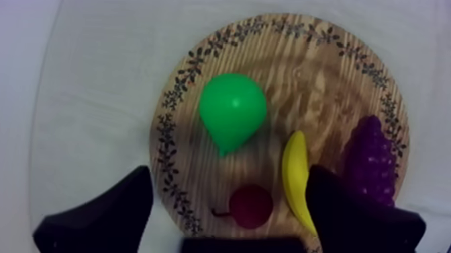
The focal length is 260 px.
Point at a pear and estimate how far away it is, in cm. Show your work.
Position in the image: (232, 107)
Endpoints: (216, 75), (248, 139)
Apparent span = √((248 − 216)² + (139 − 75)²) = 72 px
Physical span ≈ 7.2 cm
Distance = focal length × physical span / apparent span = 260 × 7.2 / 72 = 26.0 cm
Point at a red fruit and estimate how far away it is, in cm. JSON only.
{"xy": [250, 206], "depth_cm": 26.9}
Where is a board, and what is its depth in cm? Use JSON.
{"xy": [316, 73], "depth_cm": 29.2}
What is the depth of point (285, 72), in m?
0.30
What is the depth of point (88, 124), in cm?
33.6
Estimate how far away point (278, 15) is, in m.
0.28
